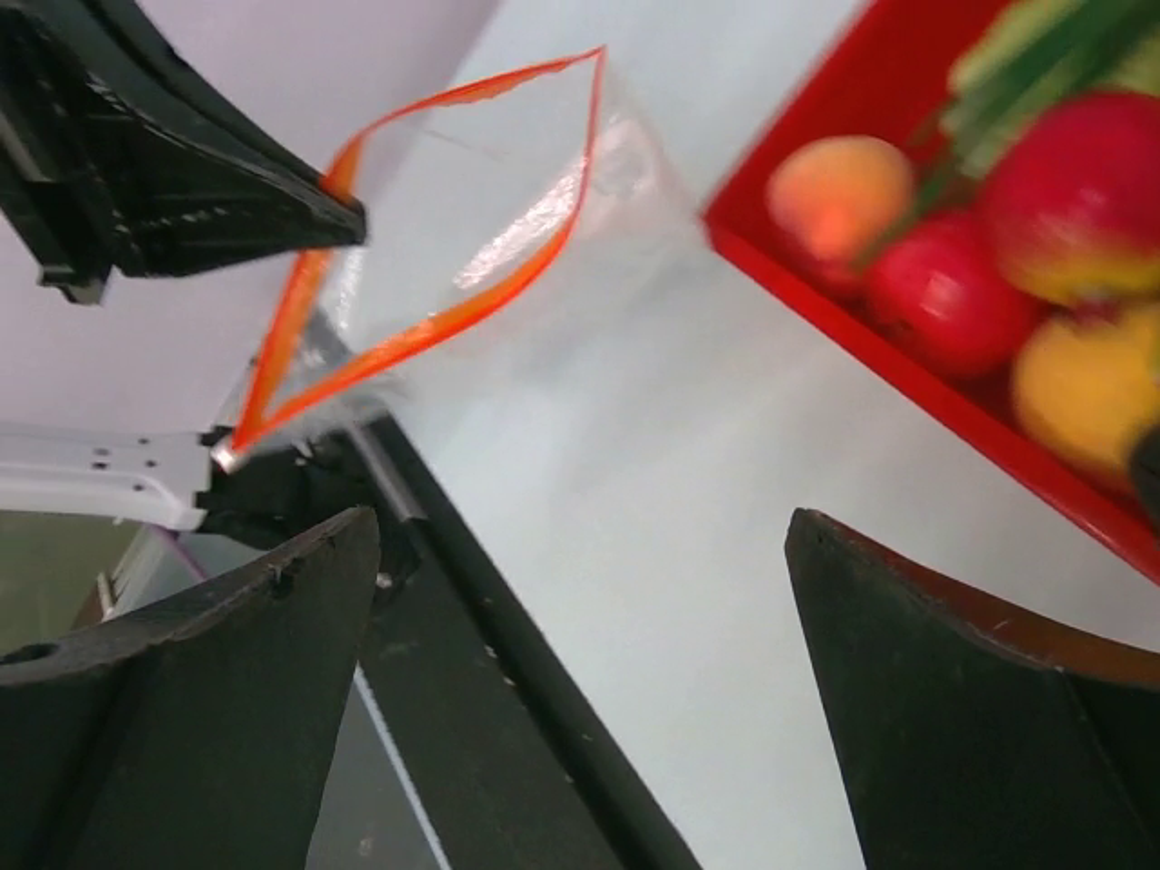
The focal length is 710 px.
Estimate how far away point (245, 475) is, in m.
0.532
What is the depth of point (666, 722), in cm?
42.2
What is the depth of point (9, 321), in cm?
68.1
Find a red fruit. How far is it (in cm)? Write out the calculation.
Location: (939, 298)
Edges: (902, 239), (999, 366)
Size in pixels = √((999 − 902)² + (366 − 239)²) = 160 px
Physical size ≈ 7.1 cm
Distance from the camera = focal length × physical size ÷ size in pixels = 710 × 7.1 ÷ 160 = 31.5 cm
